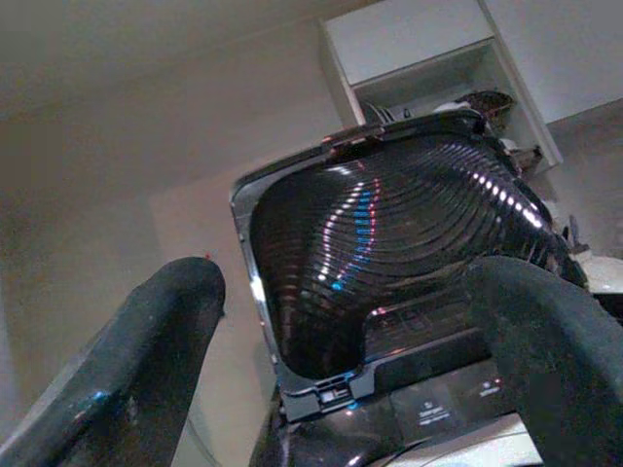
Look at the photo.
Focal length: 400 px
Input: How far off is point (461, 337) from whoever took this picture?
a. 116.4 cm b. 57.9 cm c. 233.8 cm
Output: b.
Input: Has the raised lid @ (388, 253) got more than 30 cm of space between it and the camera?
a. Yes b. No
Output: a.
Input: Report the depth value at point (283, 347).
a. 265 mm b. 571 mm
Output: b.
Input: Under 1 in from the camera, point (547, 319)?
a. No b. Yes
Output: a.
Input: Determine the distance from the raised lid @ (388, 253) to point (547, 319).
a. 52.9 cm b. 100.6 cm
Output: a.
